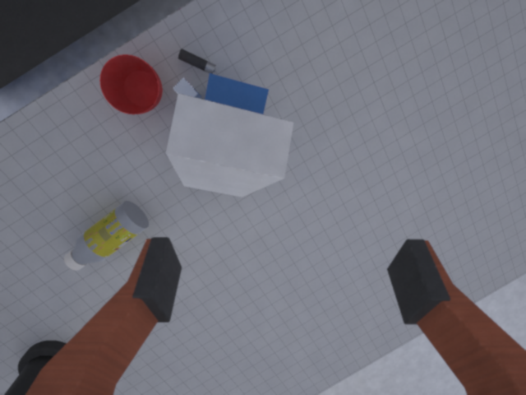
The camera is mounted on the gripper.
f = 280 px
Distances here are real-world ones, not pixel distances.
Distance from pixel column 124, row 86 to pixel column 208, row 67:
0.120 meters
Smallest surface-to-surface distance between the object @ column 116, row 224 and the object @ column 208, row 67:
0.217 meters
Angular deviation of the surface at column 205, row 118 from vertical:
70 deg
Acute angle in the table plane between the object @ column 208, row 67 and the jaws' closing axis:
23 deg
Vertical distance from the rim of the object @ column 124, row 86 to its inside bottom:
0.056 meters
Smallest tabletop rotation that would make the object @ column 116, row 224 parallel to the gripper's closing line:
36 deg
